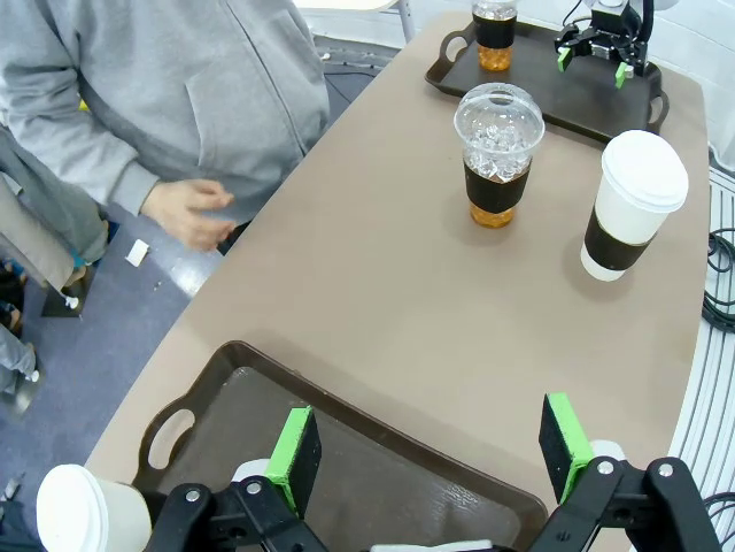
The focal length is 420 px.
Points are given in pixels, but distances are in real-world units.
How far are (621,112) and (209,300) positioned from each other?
68.8cm

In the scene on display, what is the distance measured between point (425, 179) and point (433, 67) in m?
0.239

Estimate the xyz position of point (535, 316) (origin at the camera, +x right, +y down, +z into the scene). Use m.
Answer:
(0.185, 0.038, 0.429)

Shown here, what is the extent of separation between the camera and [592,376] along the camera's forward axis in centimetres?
38.5

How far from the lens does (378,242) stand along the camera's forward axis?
0.511 m

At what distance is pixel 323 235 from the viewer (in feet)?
1.742

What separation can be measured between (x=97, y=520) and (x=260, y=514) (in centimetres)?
26.7

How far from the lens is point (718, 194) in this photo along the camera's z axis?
558mm

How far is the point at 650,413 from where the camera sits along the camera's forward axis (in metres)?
0.351

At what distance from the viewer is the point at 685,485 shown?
68 millimetres

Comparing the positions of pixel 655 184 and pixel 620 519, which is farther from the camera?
pixel 655 184

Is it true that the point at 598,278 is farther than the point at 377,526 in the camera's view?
Yes

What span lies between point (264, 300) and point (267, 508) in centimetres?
43.0

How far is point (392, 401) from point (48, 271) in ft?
6.324

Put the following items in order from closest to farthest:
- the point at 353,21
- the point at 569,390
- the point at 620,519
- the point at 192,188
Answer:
the point at 620,519, the point at 569,390, the point at 192,188, the point at 353,21

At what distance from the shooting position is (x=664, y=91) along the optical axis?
0.562m

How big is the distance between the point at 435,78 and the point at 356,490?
24.05 inches

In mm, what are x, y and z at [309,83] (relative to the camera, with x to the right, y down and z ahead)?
(-92, -320, 617)

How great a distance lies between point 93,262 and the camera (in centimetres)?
185.0

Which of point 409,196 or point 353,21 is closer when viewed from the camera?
point 409,196

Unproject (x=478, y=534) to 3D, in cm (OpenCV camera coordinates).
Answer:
(10.5, 23.7, 33.2)

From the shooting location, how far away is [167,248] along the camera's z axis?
179.1 cm

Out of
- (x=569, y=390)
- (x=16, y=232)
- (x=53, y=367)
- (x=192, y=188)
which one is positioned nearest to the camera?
(x=569, y=390)
